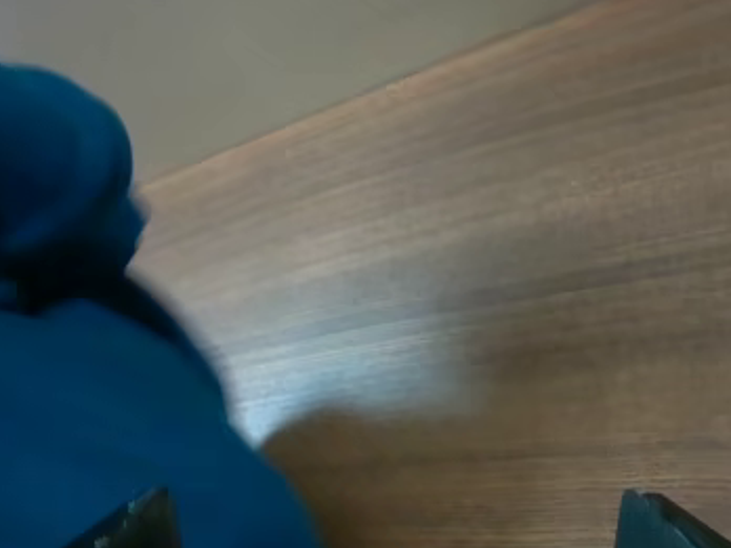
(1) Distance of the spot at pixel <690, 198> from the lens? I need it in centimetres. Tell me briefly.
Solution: From where the picture was taken, the spot at pixel <690, 198> is about 39.1 cm away.
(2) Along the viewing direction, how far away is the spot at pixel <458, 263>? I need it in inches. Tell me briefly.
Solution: In camera coordinates, the spot at pixel <458, 263> has a depth of 18.6 in.
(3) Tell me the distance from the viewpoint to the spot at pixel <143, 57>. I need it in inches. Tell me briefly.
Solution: The distance from the camera to the spot at pixel <143, 57> is 23.2 in.
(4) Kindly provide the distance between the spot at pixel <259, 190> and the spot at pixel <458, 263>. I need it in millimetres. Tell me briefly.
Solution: The distance from the spot at pixel <259, 190> to the spot at pixel <458, 263> is 247 mm.
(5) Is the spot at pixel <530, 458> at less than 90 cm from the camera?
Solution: Yes.
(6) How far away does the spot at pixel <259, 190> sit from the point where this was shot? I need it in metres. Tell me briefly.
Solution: The spot at pixel <259, 190> lies at roughly 0.643 m from the camera.
